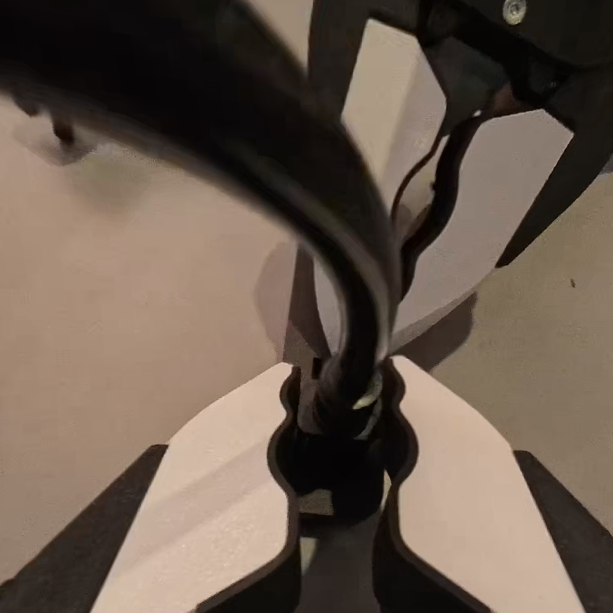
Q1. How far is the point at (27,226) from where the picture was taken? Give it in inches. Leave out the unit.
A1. 8.4

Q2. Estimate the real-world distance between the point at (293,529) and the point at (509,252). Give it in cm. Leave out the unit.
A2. 11.1

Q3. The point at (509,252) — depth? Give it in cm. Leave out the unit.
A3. 14.2

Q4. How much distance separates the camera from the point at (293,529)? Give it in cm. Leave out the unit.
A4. 7.0

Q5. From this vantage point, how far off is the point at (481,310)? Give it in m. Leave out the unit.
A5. 0.206

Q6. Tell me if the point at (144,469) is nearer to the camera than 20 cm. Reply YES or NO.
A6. YES

